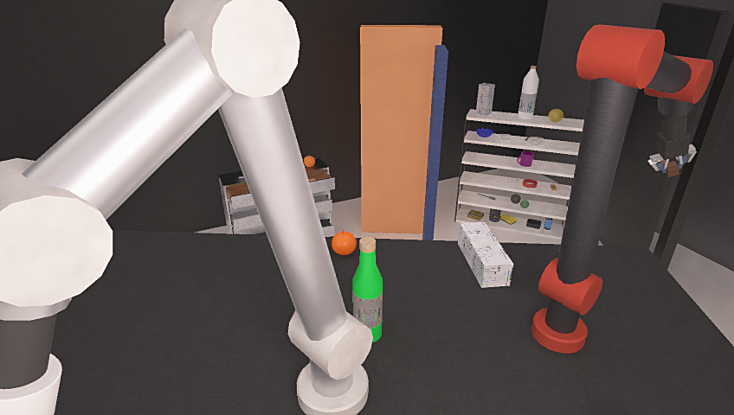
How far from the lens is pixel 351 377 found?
80.5 centimetres

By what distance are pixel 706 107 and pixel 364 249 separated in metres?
2.30

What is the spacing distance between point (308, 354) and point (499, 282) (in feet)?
1.82

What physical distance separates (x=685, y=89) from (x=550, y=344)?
1.812 ft

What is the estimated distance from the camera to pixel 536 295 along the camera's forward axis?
1.09 m

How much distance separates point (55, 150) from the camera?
0.39 meters

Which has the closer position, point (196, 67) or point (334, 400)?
point (196, 67)

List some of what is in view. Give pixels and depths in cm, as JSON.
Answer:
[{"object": "bottle", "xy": [368, 289], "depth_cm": 88.6}, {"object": "box", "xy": [485, 255], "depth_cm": 111.9}]

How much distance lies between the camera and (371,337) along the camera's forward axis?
76.6 cm

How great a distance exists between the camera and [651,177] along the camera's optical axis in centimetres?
241.7

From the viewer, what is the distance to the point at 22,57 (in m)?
2.31

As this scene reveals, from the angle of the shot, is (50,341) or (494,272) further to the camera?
(494,272)

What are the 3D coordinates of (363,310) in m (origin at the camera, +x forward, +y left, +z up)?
(0.912, 0.008, -0.206)

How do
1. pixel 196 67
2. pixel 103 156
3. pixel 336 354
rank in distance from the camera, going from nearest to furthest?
pixel 103 156 < pixel 196 67 < pixel 336 354

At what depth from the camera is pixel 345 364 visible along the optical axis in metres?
0.74

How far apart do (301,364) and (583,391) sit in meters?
0.53

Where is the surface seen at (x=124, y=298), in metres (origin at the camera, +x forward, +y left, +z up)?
(1.077, 0.570, -0.214)

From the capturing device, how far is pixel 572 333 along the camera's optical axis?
927 millimetres
